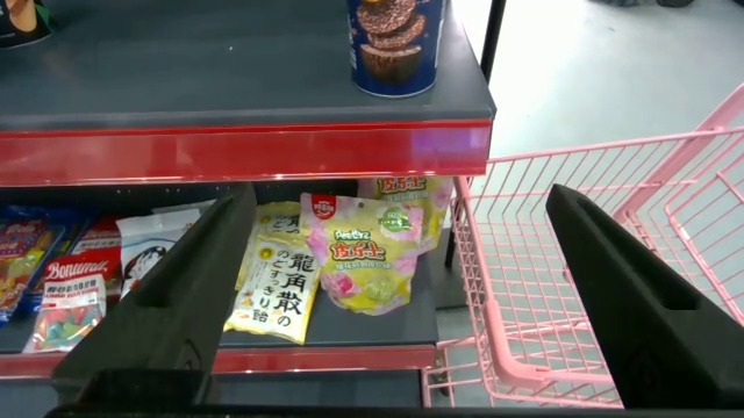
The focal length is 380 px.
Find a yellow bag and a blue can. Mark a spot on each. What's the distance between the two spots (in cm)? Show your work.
Yellow bag: pixel (360, 231), depth ~ 53.4 cm
Blue can: pixel (393, 24), depth ~ 24.0 cm
Difference in the image plane ~ 15.1 cm
Depth difference = 53.4 - 24.0 = 29.4 cm
Straight-line distance = sqrt(difference in the image plane**2 + depth difference**2) = sqrt(15.1**2 + 29.4**2) = 33.1 cm
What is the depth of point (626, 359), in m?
0.09
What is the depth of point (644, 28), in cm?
242.2
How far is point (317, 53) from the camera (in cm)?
33.0
